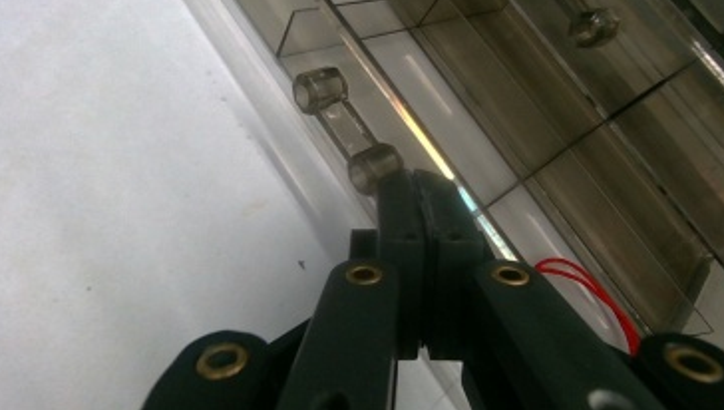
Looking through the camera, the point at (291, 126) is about 4.8 in away.
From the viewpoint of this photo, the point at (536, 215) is 6.0 in away.
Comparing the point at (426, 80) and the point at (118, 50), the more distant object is the point at (426, 80).
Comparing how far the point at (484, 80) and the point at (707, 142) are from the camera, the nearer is the point at (707, 142).
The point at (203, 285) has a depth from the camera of 3.7 in.
